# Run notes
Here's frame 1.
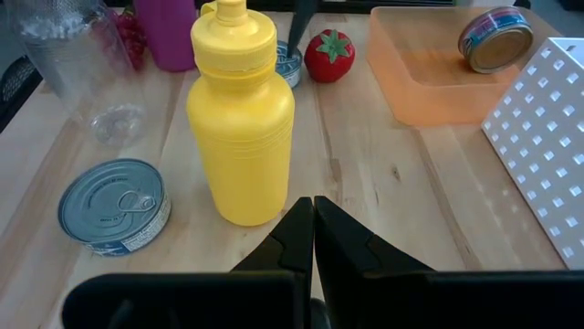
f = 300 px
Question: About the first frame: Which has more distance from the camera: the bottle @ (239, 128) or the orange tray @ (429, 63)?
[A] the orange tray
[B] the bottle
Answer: A

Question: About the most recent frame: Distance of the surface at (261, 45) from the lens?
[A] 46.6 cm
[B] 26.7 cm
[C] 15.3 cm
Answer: C

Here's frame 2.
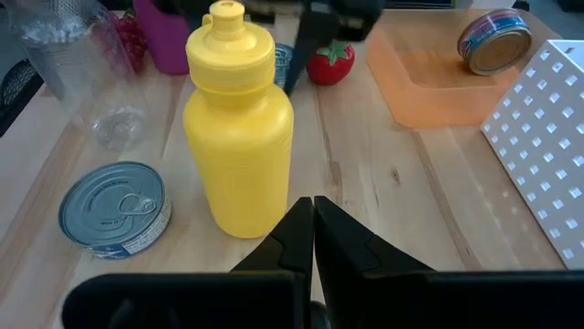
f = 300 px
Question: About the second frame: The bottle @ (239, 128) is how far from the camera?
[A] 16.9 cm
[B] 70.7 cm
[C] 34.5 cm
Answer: A

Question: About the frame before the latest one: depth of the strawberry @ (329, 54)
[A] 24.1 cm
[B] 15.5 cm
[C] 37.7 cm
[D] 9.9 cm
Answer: C

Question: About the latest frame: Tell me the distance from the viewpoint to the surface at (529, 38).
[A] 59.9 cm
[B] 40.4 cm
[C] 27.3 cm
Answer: B

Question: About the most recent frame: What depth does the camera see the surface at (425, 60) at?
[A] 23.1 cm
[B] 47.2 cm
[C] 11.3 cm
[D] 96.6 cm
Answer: B

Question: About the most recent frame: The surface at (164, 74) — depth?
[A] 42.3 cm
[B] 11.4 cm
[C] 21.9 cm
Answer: A

